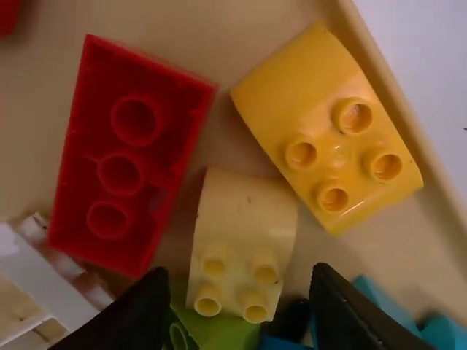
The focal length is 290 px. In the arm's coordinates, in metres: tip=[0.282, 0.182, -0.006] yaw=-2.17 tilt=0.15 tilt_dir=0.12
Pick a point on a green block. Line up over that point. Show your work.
Green block: pixel (220, 332)
Spot straight below the gripper: (241, 278)
Error right in the image ≈ -0.008 m
Error up in the image ≈ -0.021 m
Image right, in the arm's axes = (cos(yaw), sin(yaw)) = (cos(-2.17), sin(-2.17)) = (-0.564, -0.826)
Image up, in the arm's axes = (-sin(yaw), cos(yaw)) = (0.826, -0.564)
Move = error right × image right + error up × image up = -0.008 × (-0.564, -0.826) + (-0.021) × (0.826, -0.564) = (-0.013, 0.018) m
Goal = tip + move = (0.282, 0.182) + (-0.013, 0.018) = (0.269, 0.200) m
Length of the move = √((-0.013)² + 0.018²) = 0.022 m
Lined up to begin with (within 0.02 m)? 0.022 ≥ 0.02, so no
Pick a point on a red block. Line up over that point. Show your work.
Red block: pixel (171, 102)
Spot straight below the gripper: (241, 278)
Error right in the image ≈ -0.019 m
Error up in the image ≈ 0.057 m
Image right, in the arm's axes = (cos(yaw), sin(yaw)) = (cos(-2.17), sin(-2.17)) = (-0.564, -0.826)
Image up, in the arm's axes = (-sin(yaw), cos(yaw)) = (0.826, -0.564)
Move = error right × image right + error up × image up = -0.019 × (-0.564, -0.826) + 0.057 × (0.826, -0.564) = (0.058, -0.016) m
Goal = tip + move = (0.282, 0.182) + (0.058, -0.016) = (0.340, 0.166) m
Length of the move = √(0.058² + (-0.016)²) = 0.060 m
Lined up to begin with (within 0.02 m)? 0.060 ≥ 0.02, so no
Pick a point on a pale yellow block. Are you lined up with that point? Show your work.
Pale yellow block: pixel (244, 208)
Spot straight below the gripper: (241, 278)
Error right in the image ≈ 0.001 m
Error up in the image ≈ 0.025 m
Image right, in the arm's axes = (cos(yaw), sin(yaw)) = (cos(-2.17), sin(-2.17)) = (-0.564, -0.826)
Image up, in the arm's axes = (-sin(yaw), cos(yaw)) = (0.826, -0.564)
Move = error right × image right + error up × image up = 0.001 × (-0.564, -0.826) + 0.025 × (0.826, -0.564) = (0.020, -0.015) m
Goal = tip + move = (0.282, 0.182) + (0.020, -0.015) = (0.302, 0.167) m
Length of the move = √(0.020² + (-0.015)²) = 0.025 m
Lined up (within 0.02 m)? 0.025 ≥ 0.02, so no
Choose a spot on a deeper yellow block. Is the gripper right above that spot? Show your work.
Deeper yellow block: pixel (328, 124)
Spot straight below the gripper: (241, 278)
Error right in the image ≈ 0.024 m
Error up in the image ≈ 0.052 m
Image right, in the arm's axes = (cos(yaw), sin(yaw)) = (cos(-2.17), sin(-2.17)) = (-0.564, -0.826)
Image up, in the arm's axes = (-sin(yaw), cos(yaw)) = (0.826, -0.564)
Move = error right × image right + error up × image up = 0.024 × (-0.564, -0.826) + 0.052 × (0.826, -0.564) = (0.029, -0.049) m
Goal = tip + move = (0.282, 0.182) + (0.029, -0.049) = (0.311, 0.133) m
Length of the move = √(0.029² + (-0.049)²) = 0.057 m
Lined up (within 0.02 m)? 0.057 ≥ 0.02, so no
